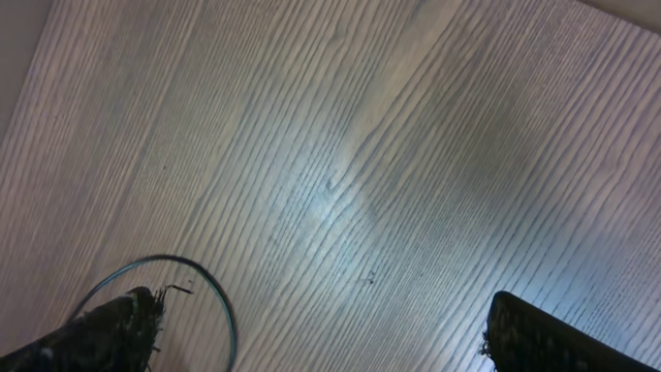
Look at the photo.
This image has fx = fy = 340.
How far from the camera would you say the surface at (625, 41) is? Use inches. 11.7 in
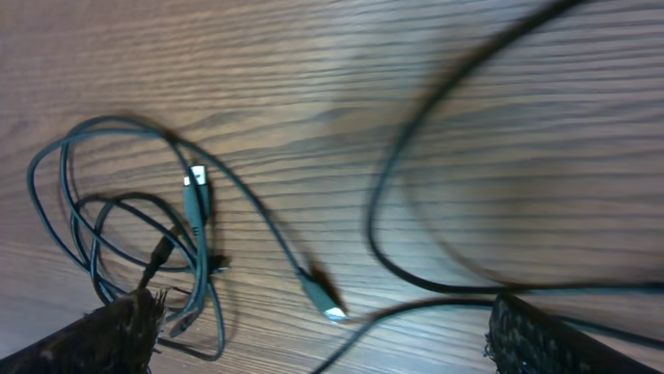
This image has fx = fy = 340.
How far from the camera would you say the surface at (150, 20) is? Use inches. 7.8 in
